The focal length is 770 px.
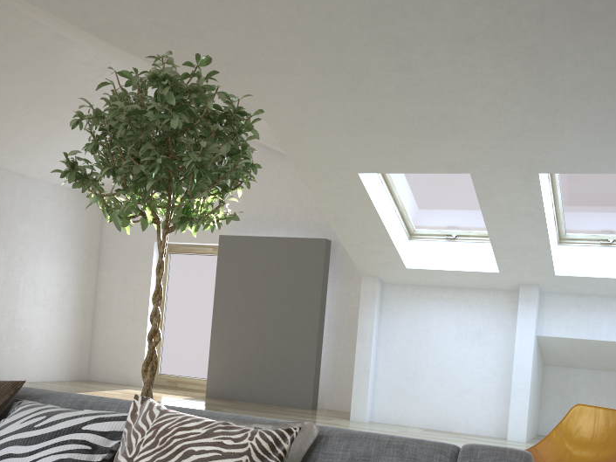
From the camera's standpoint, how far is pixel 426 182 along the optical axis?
25.7 feet

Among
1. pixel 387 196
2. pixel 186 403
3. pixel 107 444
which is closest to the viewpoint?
pixel 107 444

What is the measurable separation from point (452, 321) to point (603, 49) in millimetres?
4213

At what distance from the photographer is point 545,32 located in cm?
523

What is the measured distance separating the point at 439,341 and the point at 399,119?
333cm

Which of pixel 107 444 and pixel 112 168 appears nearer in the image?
pixel 107 444

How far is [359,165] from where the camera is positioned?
713 cm

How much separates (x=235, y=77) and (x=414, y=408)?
441cm

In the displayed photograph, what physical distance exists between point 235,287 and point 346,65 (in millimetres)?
5215

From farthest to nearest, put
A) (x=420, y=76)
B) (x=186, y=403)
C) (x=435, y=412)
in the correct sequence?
(x=186, y=403) > (x=435, y=412) > (x=420, y=76)

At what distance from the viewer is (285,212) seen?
35.6 feet

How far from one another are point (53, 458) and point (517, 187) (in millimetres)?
5327

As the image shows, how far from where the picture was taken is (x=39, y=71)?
28.0 ft

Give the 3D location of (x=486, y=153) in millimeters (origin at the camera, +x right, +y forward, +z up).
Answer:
(1484, 6505, 640)

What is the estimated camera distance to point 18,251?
417 inches

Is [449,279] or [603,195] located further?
[449,279]

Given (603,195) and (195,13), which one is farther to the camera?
(603,195)

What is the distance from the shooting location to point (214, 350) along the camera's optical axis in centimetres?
1062

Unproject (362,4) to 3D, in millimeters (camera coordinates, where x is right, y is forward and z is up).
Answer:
(372, 5432, 1501)

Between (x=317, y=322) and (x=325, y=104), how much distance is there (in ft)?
13.8

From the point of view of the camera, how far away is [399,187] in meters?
8.02

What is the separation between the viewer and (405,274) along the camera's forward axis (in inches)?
349

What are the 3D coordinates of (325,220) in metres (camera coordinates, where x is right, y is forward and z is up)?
(0.23, 10.58, 0.13)
